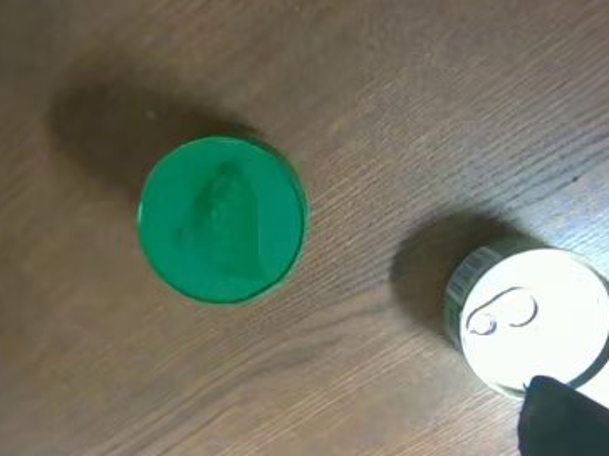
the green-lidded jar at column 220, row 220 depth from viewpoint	8.1in
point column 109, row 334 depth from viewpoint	11.9in
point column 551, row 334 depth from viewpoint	10.9in
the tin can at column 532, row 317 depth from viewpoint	10.8in
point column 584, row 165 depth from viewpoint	11.5in
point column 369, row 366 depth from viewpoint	12.2in
